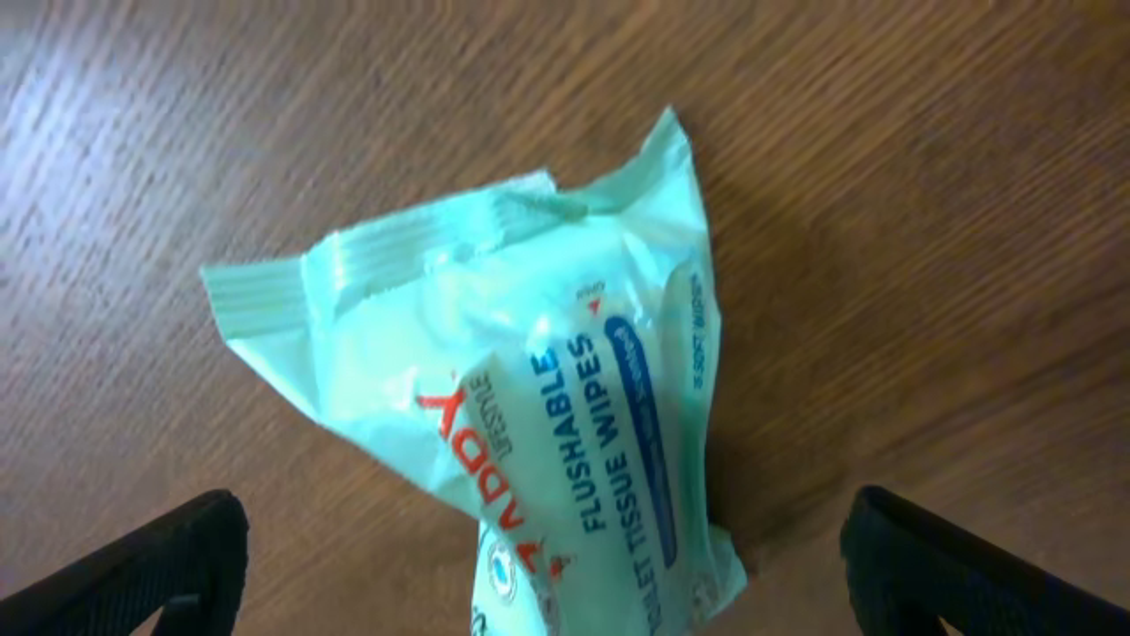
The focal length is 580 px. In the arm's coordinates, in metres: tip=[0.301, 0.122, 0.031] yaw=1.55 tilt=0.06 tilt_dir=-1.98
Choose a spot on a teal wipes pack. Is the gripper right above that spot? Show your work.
Teal wipes pack: pixel (488, 329)
Where the gripper would land: (560, 522)
Error right in the picture ≈ -0.011 m
Error up in the picture ≈ 0.035 m
Picture right, in the arm's axes = (cos(yaw), sin(yaw)) = (cos(1.55), sin(1.55)) = (0.021, 1.000)
Picture up, in the arm's axes = (-sin(yaw), cos(yaw)) = (-1.000, 0.021)
Move = error right * picture right + error up * picture up = -0.011 * (0.021, 1.000) + 0.035 * (-1.000, 0.021) = (-0.035, -0.010) m
New position = tip + move = (0.301, 0.122) + (-0.035, -0.010) = (0.266, 0.112) m
Length of the move = sqrt((-0.035)^2 + (-0.010)^2) = 0.036 m
Lined up (within 0.02 m)? 0.036 >= 0.02, so no
